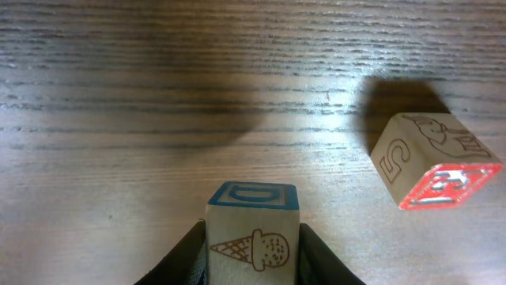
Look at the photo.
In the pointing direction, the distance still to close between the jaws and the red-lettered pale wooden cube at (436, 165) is 6 mm.
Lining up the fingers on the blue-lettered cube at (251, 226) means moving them 1 mm right and 16 mm up.
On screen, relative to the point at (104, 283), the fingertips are higher.
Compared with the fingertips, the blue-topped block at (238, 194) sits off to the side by 4 mm left.
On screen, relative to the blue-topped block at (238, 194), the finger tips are lower.
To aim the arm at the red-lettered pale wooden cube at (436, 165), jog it 65 mm right and 27 mm up.
